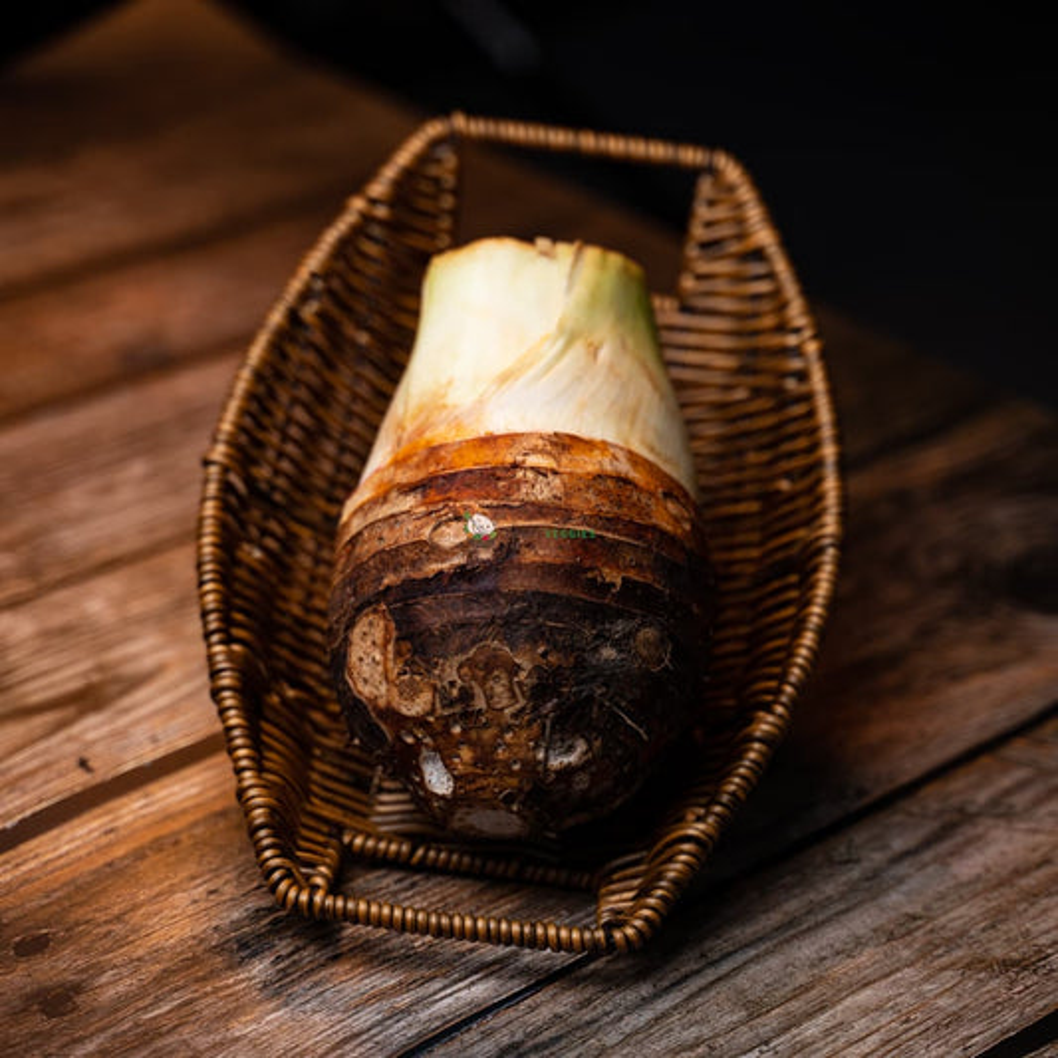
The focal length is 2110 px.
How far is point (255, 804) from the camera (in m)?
0.65
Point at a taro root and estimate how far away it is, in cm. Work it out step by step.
Position in the image: (527, 548)
Endpoints: (509, 834), (544, 245)
Size in pixels = √((544 - 509)² + (834 - 245)²) = 590 px
Physical size ≈ 18.2 cm
Distance from the camera = focal length × physical size / size in pixels = 2110 × 18.2 / 590 = 65.1 cm
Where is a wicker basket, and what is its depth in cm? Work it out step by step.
Position in the image: (324, 455)
Endpoints: (354, 920), (675, 145)
Size in pixels = √((675 - 354)² + (920 - 145)²) = 839 px
Physical size ≈ 29.5 cm
Distance from the camera = focal length × physical size / size in pixels = 2110 × 29.5 / 839 = 74.2 cm
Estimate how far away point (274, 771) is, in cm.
66.4
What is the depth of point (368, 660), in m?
0.65
